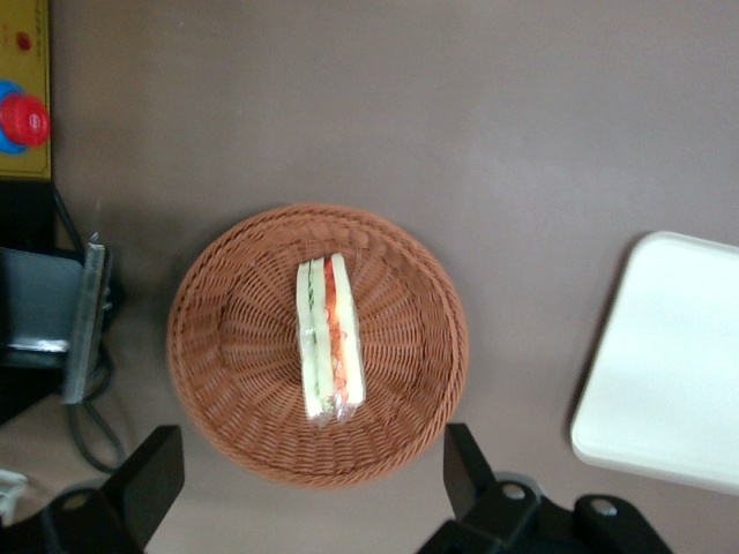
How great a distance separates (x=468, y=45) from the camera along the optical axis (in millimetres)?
432

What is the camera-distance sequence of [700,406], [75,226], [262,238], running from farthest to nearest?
[700,406] > [75,226] > [262,238]

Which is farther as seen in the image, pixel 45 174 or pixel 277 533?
pixel 277 533

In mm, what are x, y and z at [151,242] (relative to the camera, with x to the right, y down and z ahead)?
(-232, -42, 468)

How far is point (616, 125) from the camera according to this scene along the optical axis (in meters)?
0.448

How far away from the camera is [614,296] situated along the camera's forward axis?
483mm

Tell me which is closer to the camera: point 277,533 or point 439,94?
point 439,94

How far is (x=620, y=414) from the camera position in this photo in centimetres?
51.1

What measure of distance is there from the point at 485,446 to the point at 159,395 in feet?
1.239

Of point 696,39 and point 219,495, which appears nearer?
point 696,39

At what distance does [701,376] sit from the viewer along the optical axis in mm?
502

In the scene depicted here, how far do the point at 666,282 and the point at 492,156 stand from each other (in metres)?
0.234

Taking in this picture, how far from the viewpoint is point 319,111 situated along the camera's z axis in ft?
1.453

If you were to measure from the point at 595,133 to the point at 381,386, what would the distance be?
13.49 inches

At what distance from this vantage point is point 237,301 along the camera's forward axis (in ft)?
1.540

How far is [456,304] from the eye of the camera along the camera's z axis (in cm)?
42.5

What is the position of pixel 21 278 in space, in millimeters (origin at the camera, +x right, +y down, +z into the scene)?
(-324, -4, 410)

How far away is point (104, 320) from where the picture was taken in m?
0.465

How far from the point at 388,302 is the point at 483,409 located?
0.560ft

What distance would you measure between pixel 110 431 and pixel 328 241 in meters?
0.337

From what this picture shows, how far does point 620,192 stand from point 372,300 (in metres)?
0.281

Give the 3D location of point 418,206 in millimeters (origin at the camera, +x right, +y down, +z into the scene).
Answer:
(47, -80, 463)

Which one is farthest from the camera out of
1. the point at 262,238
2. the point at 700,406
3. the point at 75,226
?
the point at 700,406
